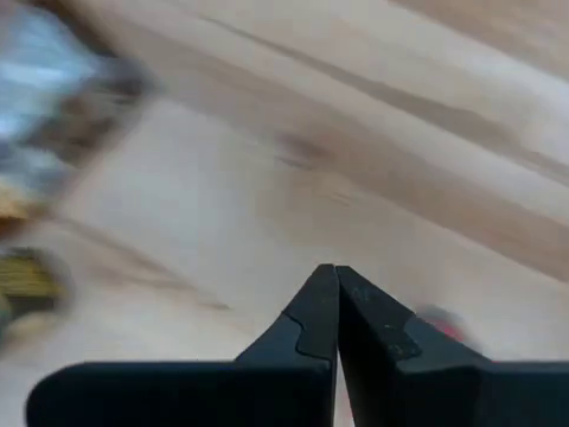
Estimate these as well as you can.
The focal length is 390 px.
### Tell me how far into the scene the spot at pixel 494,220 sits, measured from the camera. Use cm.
19.3

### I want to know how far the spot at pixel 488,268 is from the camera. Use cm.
19.7

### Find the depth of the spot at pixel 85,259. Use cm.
21.9

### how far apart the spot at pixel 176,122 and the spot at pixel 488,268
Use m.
0.181

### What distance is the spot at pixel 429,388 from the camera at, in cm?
4.5

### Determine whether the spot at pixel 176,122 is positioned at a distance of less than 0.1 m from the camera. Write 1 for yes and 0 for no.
0

